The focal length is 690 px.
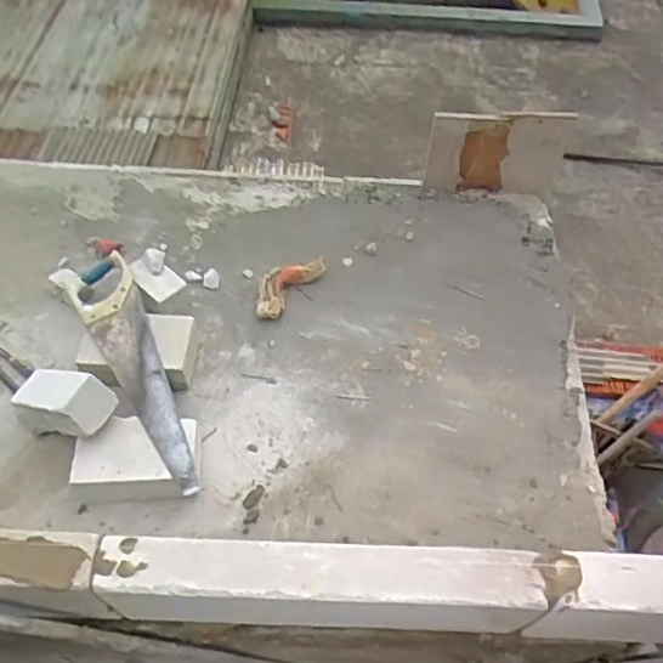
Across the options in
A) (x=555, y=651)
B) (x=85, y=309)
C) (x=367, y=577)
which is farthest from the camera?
(x=85, y=309)

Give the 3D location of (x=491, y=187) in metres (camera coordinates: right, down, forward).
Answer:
(0.374, -0.337, 1.618)

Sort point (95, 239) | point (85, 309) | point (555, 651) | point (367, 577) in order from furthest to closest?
point (95, 239)
point (85, 309)
point (555, 651)
point (367, 577)

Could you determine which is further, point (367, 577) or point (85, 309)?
point (85, 309)

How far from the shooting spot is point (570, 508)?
3.909ft

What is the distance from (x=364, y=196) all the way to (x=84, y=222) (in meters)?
0.636

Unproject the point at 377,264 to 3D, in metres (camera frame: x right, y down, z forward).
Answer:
(0.098, -0.145, 1.488)

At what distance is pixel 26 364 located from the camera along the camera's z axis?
1349 millimetres

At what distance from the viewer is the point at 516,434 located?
1.276 m

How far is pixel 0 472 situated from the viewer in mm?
1227

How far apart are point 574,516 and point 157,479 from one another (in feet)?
2.332

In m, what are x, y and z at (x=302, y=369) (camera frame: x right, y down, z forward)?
(-0.055, 0.074, 1.336)

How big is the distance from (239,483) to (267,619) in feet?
0.842

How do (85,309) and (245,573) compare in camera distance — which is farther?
(85,309)

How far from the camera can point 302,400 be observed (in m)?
1.305

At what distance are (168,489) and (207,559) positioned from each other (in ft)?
0.932

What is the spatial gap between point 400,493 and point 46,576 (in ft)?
1.884

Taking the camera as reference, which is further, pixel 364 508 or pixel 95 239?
pixel 95 239

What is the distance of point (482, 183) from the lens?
1.621m

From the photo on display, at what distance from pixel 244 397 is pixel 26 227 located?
2.183 ft

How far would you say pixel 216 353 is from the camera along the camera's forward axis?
1.359 meters

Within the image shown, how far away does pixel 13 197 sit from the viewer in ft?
5.146

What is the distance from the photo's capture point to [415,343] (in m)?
1.382
